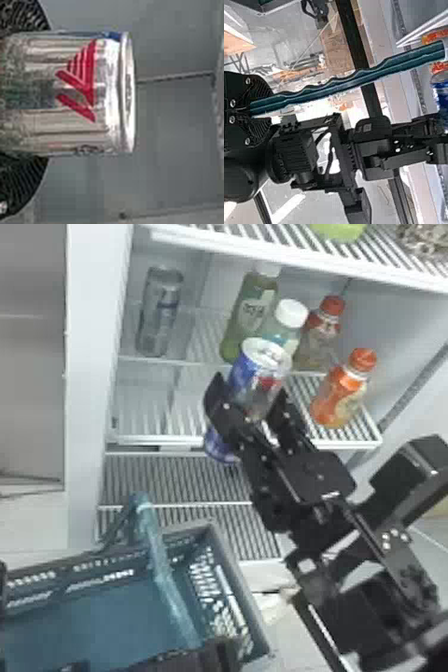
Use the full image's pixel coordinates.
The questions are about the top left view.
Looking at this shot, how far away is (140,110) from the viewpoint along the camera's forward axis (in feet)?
1.890

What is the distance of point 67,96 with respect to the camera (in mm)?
146

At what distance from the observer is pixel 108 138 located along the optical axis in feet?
0.485

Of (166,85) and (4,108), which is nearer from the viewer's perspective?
(4,108)

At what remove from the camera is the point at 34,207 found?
0.574 m

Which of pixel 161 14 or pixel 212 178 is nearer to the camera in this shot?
pixel 161 14

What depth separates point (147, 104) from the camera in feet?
1.888

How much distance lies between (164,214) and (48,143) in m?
0.418

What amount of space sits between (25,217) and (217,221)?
265mm

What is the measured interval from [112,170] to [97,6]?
0.928 feet

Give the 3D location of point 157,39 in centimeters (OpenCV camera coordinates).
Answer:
(5.3, -8.2, 43.0)

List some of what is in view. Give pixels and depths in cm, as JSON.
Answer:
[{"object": "can", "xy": [85, 94], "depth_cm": 14.5}]

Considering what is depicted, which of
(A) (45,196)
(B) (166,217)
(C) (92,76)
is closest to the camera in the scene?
(C) (92,76)

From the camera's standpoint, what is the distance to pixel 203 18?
15.11 inches

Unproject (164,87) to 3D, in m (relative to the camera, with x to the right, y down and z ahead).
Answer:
(0.080, -0.037, 0.571)

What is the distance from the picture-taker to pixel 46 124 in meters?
0.148

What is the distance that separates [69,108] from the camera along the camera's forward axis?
146mm

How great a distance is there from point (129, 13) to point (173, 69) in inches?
6.70
